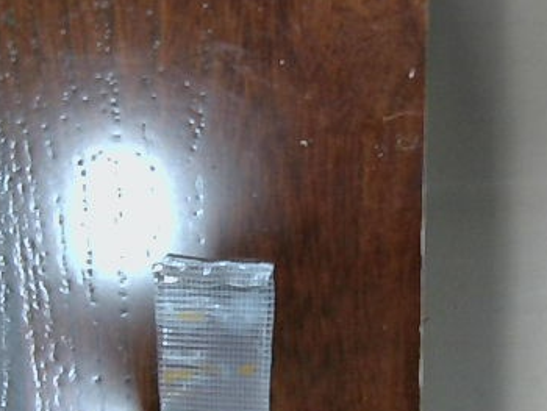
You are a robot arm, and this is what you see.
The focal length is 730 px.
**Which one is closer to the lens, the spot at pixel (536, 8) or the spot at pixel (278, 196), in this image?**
The nearer one is the spot at pixel (278, 196).

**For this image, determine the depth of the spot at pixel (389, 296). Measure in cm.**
The camera is 19.8 cm from the spot at pixel (389, 296).

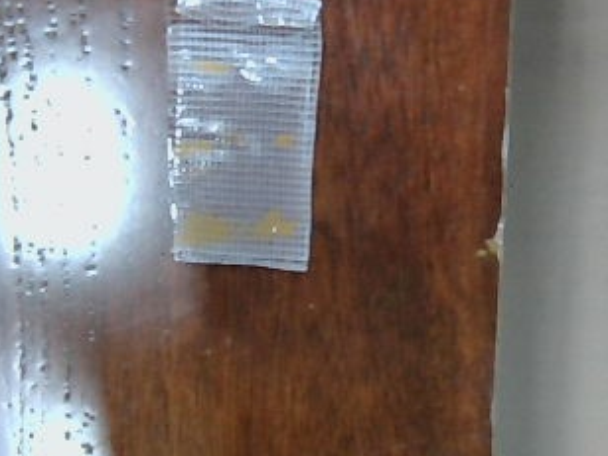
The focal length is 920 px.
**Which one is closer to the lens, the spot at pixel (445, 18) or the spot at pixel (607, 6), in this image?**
The nearer one is the spot at pixel (445, 18).

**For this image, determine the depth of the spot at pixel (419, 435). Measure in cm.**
The camera is 21.7 cm from the spot at pixel (419, 435).

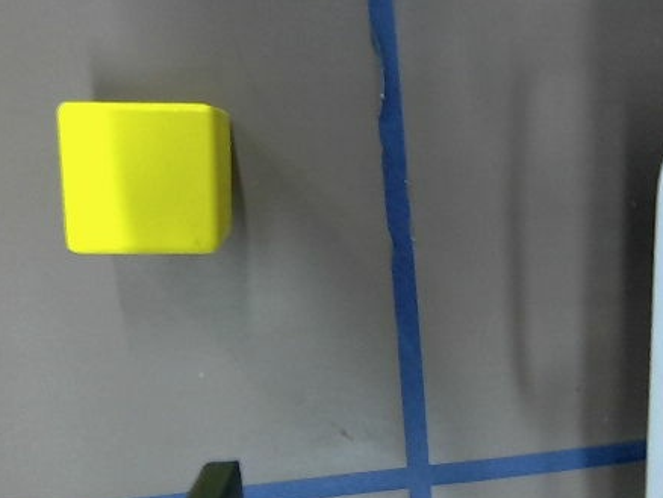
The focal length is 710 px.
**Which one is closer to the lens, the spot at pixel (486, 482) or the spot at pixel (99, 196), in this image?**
The nearer one is the spot at pixel (99, 196).

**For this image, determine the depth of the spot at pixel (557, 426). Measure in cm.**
The camera is 31.3 cm from the spot at pixel (557, 426).

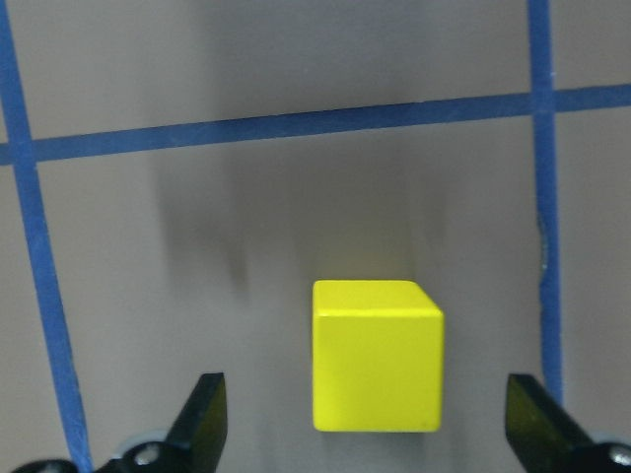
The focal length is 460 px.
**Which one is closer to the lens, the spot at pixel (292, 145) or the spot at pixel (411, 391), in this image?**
The nearer one is the spot at pixel (411, 391).

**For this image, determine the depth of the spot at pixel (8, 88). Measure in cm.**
The camera is 20.3 cm from the spot at pixel (8, 88).

